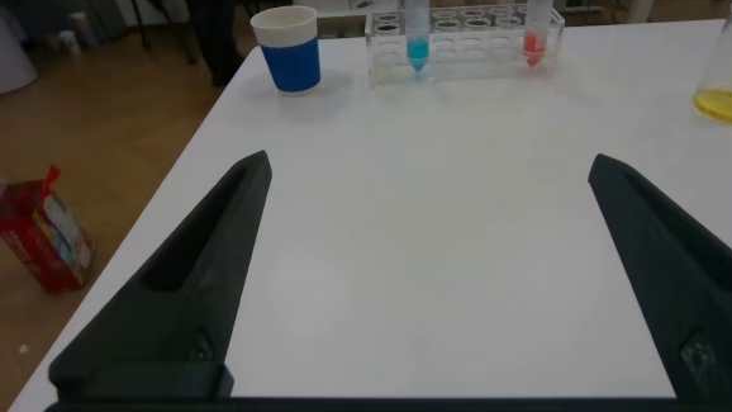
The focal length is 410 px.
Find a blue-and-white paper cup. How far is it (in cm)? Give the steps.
Pixel: (291, 56)
Endpoints: (282, 6), (288, 92)
Apparent size = √((288 - 282)² + (92 - 6)²) = 86 px
Actual size ≈ 10.5 cm
Depth = focal length · actual size / apparent size = 410 · 10.5 / 86 = 50.1 cm
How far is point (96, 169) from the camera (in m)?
1.66
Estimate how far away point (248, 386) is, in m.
0.25
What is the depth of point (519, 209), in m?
0.35
